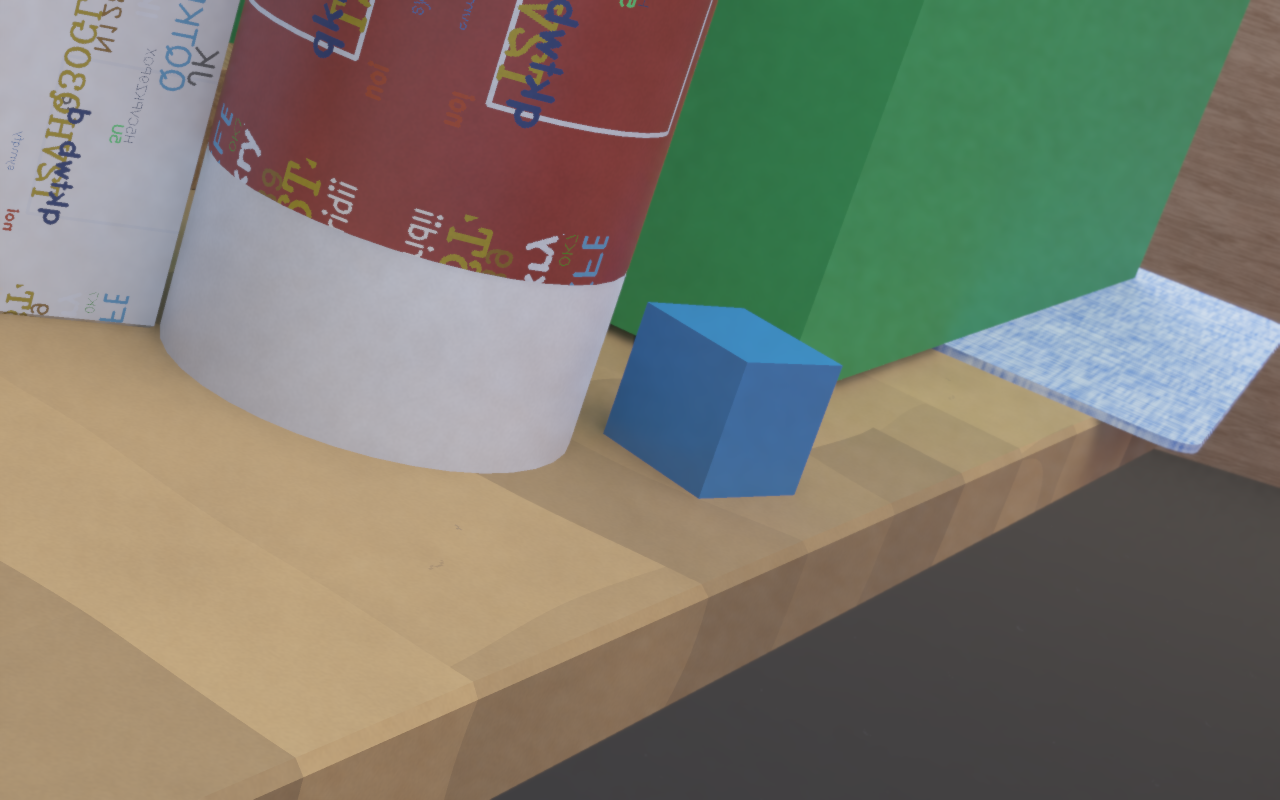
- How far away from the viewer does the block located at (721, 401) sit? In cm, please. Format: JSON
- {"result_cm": 41}
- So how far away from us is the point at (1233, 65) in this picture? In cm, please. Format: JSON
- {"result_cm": 406}
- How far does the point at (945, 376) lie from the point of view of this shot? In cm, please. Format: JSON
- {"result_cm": 58}
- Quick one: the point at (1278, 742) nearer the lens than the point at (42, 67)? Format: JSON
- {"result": false}
